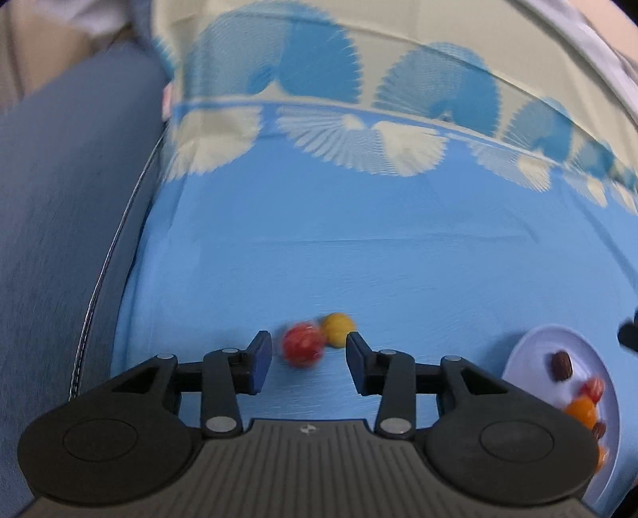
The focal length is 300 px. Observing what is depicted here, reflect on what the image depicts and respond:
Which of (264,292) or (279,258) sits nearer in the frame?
(264,292)

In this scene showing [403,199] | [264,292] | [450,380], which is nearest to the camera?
[450,380]

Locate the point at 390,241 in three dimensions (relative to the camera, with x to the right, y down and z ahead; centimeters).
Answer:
(8.2, -2.5, 29.6)

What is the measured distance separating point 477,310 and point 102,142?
0.373 meters

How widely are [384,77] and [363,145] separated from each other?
13.0 cm

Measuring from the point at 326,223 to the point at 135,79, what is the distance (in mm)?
286

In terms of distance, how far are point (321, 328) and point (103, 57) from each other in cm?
44.4

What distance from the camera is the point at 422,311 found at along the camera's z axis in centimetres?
24.8

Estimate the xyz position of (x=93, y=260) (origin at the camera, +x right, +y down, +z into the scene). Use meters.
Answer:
(-0.164, -0.005, 0.179)

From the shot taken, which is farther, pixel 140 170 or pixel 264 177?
pixel 264 177

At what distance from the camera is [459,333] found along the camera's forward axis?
0.779 ft

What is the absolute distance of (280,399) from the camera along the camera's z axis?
19.1cm

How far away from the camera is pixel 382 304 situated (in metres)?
0.249

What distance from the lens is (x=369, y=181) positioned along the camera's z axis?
35.5 centimetres

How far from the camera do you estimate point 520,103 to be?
42.2cm

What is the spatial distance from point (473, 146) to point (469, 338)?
0.382 meters

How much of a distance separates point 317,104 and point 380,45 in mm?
143

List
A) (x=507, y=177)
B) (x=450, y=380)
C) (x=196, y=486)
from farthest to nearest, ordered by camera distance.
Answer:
1. (x=507, y=177)
2. (x=450, y=380)
3. (x=196, y=486)

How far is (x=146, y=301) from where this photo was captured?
8.36 inches

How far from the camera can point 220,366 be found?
0.087 metres

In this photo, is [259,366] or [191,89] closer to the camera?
[259,366]

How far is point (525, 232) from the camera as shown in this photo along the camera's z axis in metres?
0.333

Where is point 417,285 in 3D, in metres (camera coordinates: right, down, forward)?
(0.100, 0.018, 0.266)
